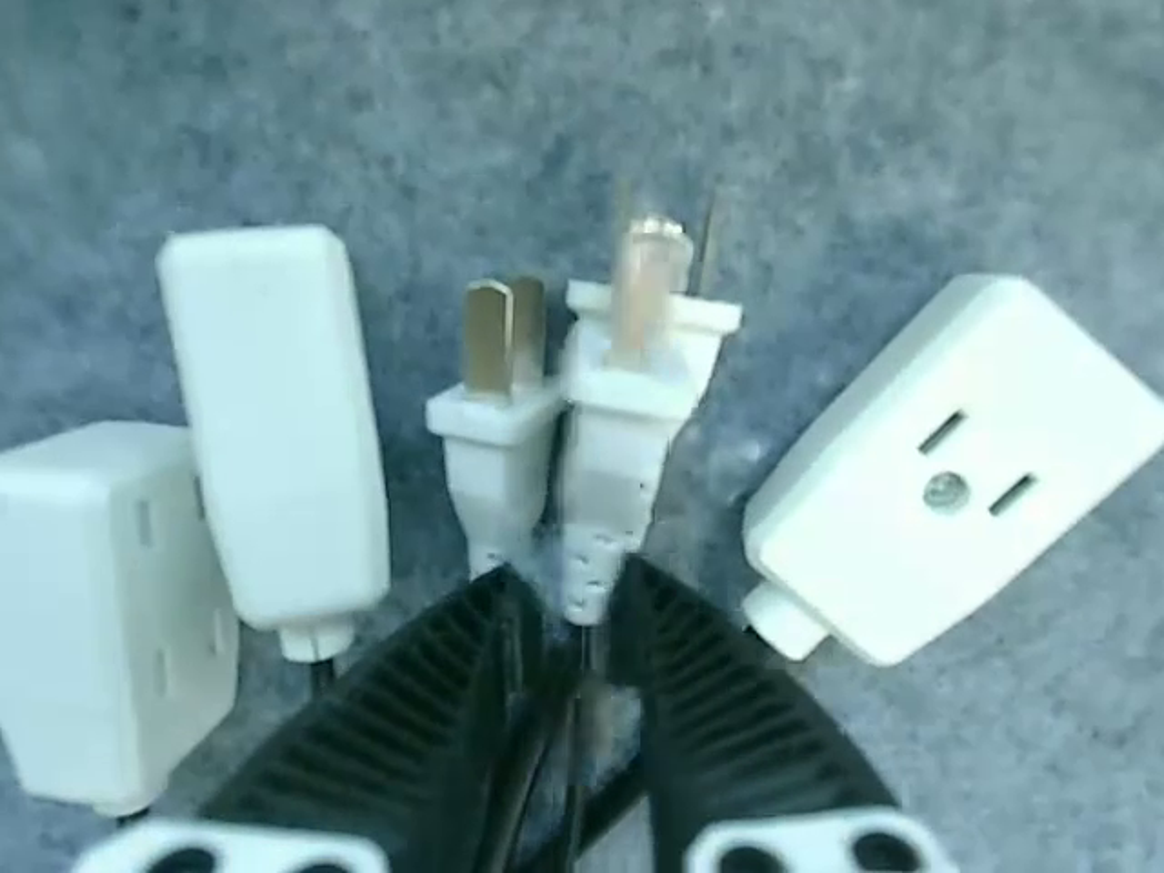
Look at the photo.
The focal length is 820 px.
What's the physical length of the long white socket? Use inches. -> 2.4
Give the 3D distance separating the long white socket at pixel (273, 428) and the two-prong plug at pixel (499, 424). Use inches. -> 1.1
What's the depth to the long white socket? Use inches. -> 4.0
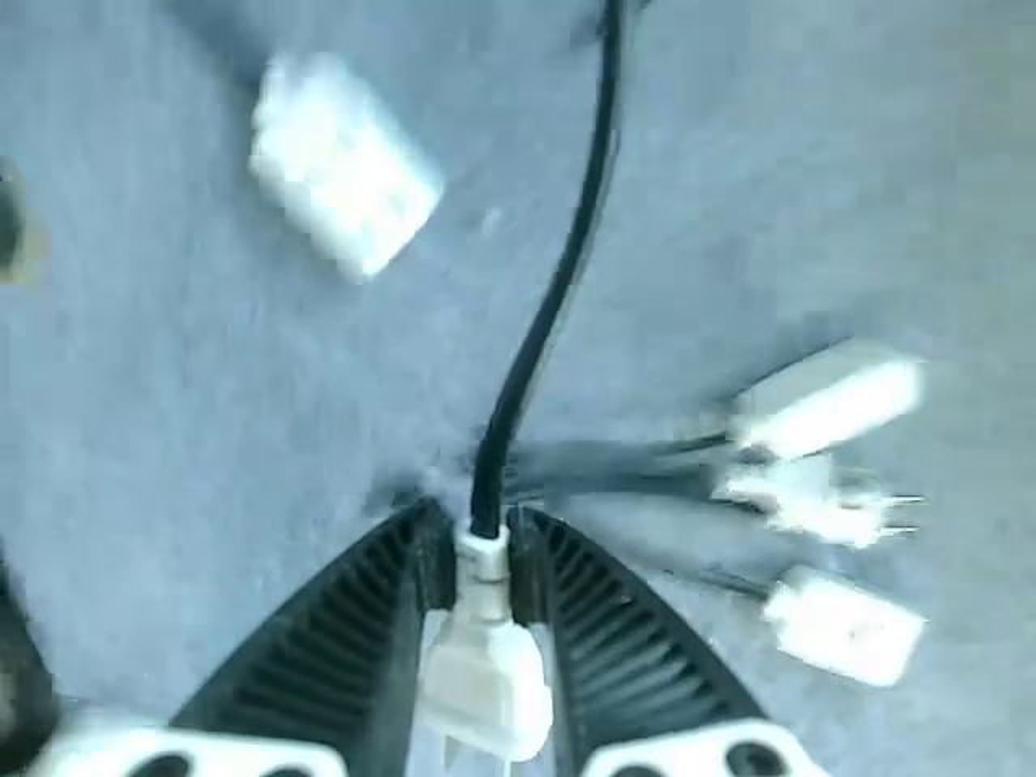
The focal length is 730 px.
What's the physical length of the square white socket? Use inches. -> 2.2
What's the depth to the square white socket? Use inches. -> 10.5
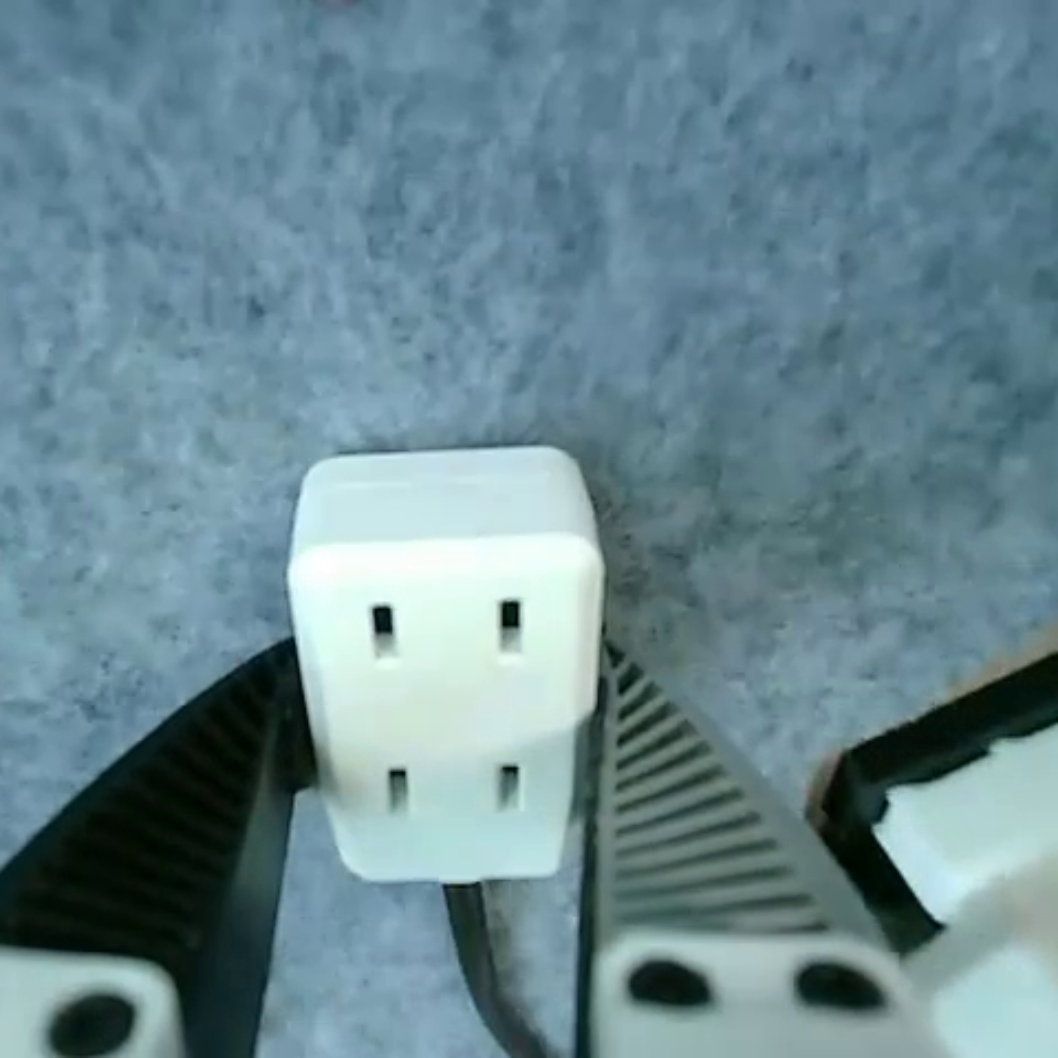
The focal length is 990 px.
What's the depth to the white plastic outlet socket block? Use inches. -> 3.8
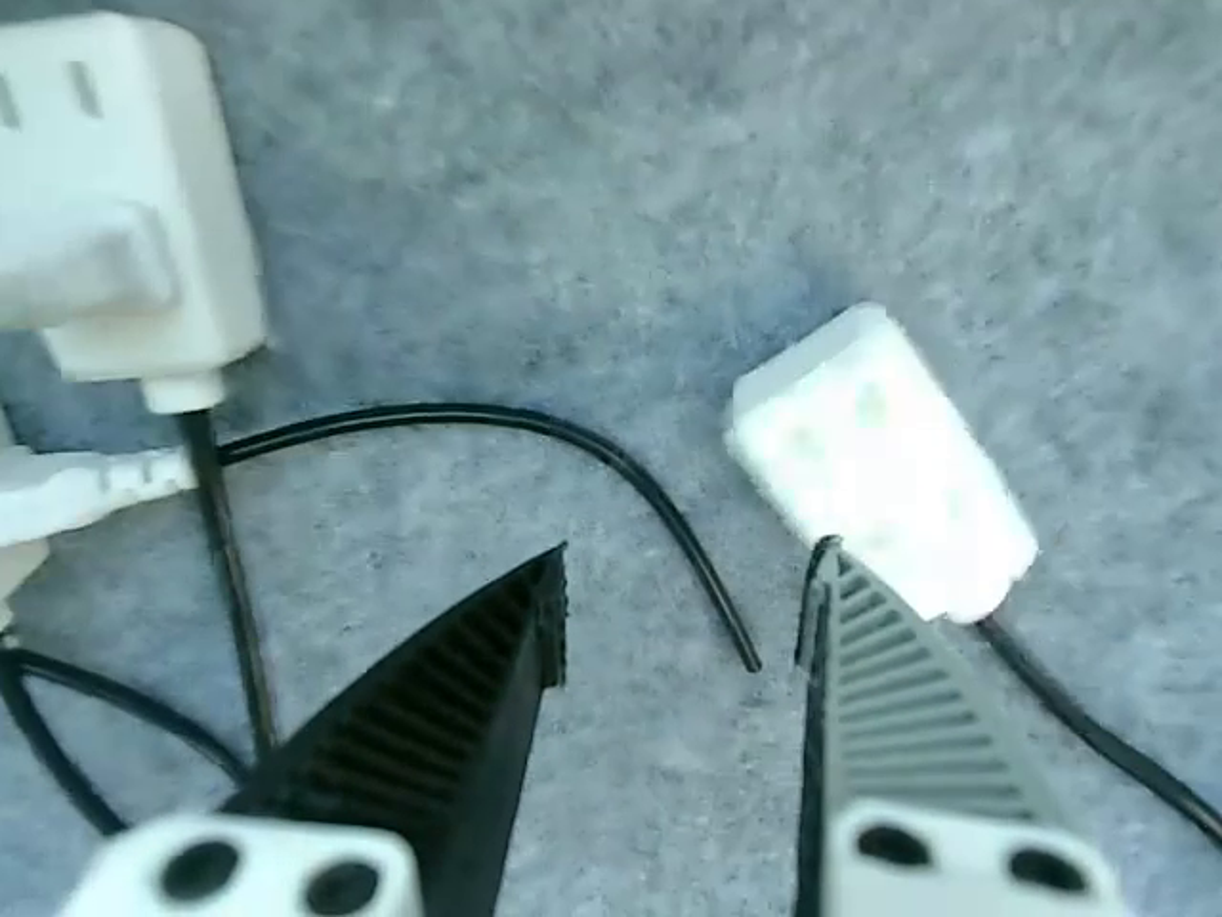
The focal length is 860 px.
What's the depth to the white socket block? Use inches. -> 5.3
